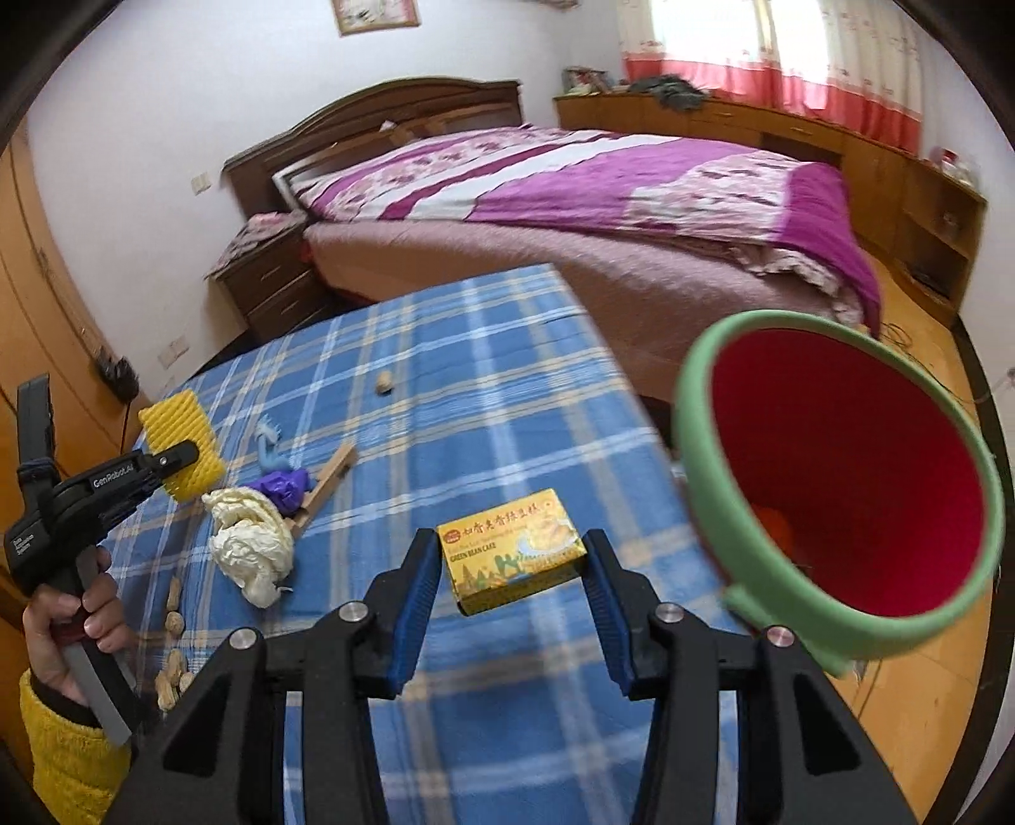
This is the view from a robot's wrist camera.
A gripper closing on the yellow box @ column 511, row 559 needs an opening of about 4.0 cm.
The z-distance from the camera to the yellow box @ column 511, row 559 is 10.8 cm.
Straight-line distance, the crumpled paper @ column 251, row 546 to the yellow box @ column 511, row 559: 14.4 cm.
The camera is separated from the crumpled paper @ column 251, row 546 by 16.2 cm.
